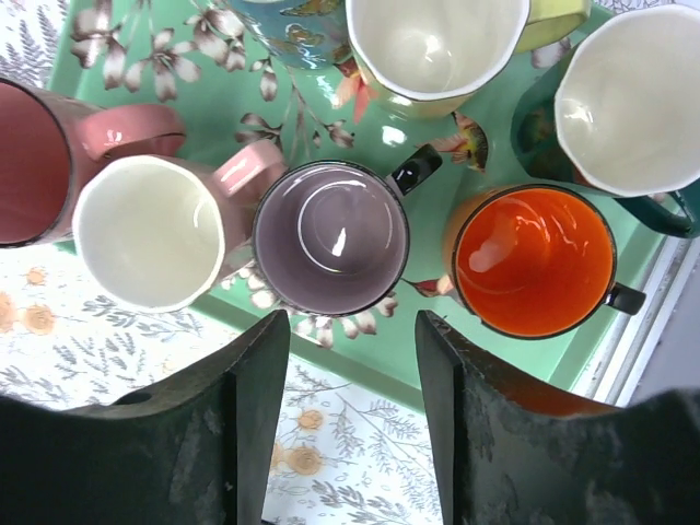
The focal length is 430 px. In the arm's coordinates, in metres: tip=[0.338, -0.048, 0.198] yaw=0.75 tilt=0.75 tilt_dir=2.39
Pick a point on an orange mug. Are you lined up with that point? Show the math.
Orange mug: at (531, 252)
Where the gripper would land if it went straight down: (366, 265)
Error right in the image ~ 0.121 m
Error up in the image ~ 0.008 m
Image right, in the arm's axes = (cos(yaw), sin(yaw)) = (cos(0.75), sin(0.75)) = (0.732, 0.682)
Image up, in the arm's axes = (-sin(yaw), cos(yaw)) = (-0.682, 0.732)
Move = error right * image right + error up * image up = 0.121 * (0.732, 0.682) + 0.008 * (-0.682, 0.732) = (0.083, 0.088) m
Target = tip + move = (0.338, -0.048) + (0.083, 0.088) = (0.421, 0.040) m
Length of the move = sqrt(0.083**2 + 0.088**2) = 0.121 m
Lined up (within 0.02 m)? 0.121 >= 0.02, so no
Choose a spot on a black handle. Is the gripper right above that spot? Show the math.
Black handle: at (623, 298)
Where the gripper would land if it went straight down: (366, 265)
Error right in the image ~ 0.151 m
Error up in the image ~ -0.012 m
Image right, in the arm's axes = (cos(yaw), sin(yaw)) = (cos(0.75), sin(0.75)) = (0.732, 0.682)
Image up, in the arm's axes = (-sin(yaw), cos(yaw)) = (-0.682, 0.732)
Move = error right * image right + error up * image up = 0.151 * (0.732, 0.682) + (-0.012) * (-0.682, 0.732) = (0.119, 0.094) m
Target = tip + move = (0.338, -0.048) + (0.119, 0.094) = (0.457, 0.046) m
Length of the move = sqrt(0.119**2 + 0.094**2) = 0.152 m
Lined up (within 0.02 m)? 0.152 >= 0.02, so no
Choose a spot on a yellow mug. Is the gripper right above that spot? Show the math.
Yellow mug: at (427, 55)
Where the gripper would land if it went straight down: (366, 265)
Error right in the image ~ 0.043 m
Error up in the image ~ 0.146 m
Image right, in the arm's axes = (cos(yaw), sin(yaw)) = (cos(0.75), sin(0.75)) = (0.732, 0.682)
Image up, in the arm's axes = (-sin(yaw), cos(yaw)) = (-0.682, 0.732)
Move = error right * image right + error up * image up = 0.043 * (0.732, 0.682) + 0.146 * (-0.682, 0.732) = (-0.068, 0.136) m
Target = tip + move = (0.338, -0.048) + (-0.068, 0.136) = (0.270, 0.088) m
Length of the move = sqrt((-0.068)**2 + 0.136**2) = 0.152 m
Lined up (within 0.02 m)? 0.152 >= 0.02, so no
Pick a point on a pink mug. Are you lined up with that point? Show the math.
Pink mug: at (164, 223)
Where the gripper would land if it went straight down: (366, 265)
Error right in the image ~ -0.136 m
Error up in the image ~ 0.032 m
Image right, in the arm's axes = (cos(yaw), sin(yaw)) = (cos(0.75), sin(0.75)) = (0.732, 0.682)
Image up, in the arm's axes = (-sin(yaw), cos(yaw)) = (-0.682, 0.732)
Move = error right * image right + error up * image up = -0.136 * (0.732, 0.682) + 0.032 * (-0.682, 0.732) = (-0.121, -0.069) m
Target = tip + move = (0.338, -0.048) + (-0.121, -0.069) = (0.217, -0.117) m
Length of the move = sqrt((-0.121)**2 + (-0.069)**2) = 0.139 m
Lined up (within 0.02 m)? 0.139 >= 0.02, so no
